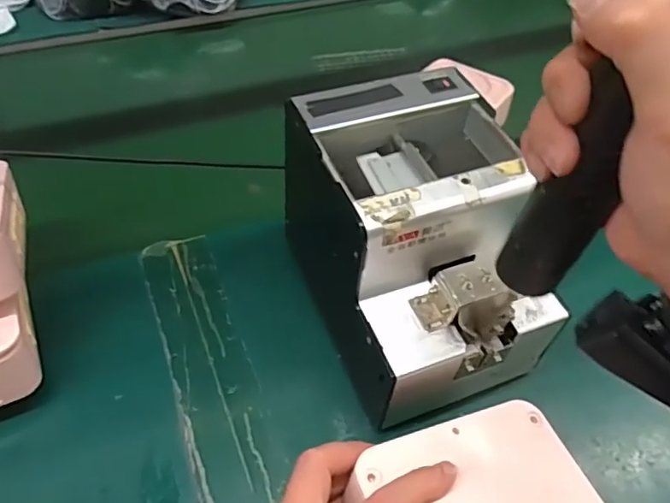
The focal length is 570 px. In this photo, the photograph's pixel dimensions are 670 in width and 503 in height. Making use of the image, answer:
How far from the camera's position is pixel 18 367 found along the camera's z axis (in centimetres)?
34.8

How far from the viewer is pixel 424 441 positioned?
32.0cm

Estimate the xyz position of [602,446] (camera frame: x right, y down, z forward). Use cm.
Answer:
(18.0, 13.1, 38.1)

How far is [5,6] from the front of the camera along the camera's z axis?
29.17 inches

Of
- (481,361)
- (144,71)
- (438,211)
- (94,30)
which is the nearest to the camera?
(438,211)

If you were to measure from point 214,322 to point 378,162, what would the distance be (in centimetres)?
17.5

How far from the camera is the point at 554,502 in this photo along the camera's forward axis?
30.8 cm

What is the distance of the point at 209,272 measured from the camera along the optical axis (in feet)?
1.498

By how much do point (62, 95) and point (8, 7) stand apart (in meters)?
0.125

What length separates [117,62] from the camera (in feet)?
2.566

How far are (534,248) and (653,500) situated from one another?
0.212 meters

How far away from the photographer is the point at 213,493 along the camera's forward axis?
34.9cm

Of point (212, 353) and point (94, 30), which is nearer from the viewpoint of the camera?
point (212, 353)

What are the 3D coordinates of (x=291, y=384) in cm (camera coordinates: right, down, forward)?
(-3.1, 9.4, 39.9)

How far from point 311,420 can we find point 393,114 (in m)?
0.212

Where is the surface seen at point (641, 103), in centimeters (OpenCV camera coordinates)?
(9.9, -4.8, 18.3)

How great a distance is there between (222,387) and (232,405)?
0.016 m

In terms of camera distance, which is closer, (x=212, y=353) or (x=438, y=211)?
(x=438, y=211)

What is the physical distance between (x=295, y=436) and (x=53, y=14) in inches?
25.52

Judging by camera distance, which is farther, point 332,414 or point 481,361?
point 332,414

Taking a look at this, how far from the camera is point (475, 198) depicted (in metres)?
0.319

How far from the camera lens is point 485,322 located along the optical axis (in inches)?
13.38

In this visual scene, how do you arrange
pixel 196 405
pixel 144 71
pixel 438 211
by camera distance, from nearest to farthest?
pixel 438 211 → pixel 196 405 → pixel 144 71
